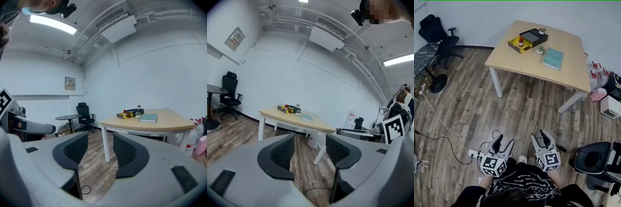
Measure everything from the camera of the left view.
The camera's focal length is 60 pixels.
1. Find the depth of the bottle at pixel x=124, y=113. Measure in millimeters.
911 mm
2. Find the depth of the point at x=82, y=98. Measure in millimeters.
2693 mm
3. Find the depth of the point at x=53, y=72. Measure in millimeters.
1752 mm
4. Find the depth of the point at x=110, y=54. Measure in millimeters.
1765 mm
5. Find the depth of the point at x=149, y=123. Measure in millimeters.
510 mm
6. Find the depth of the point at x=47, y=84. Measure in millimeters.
1633 mm
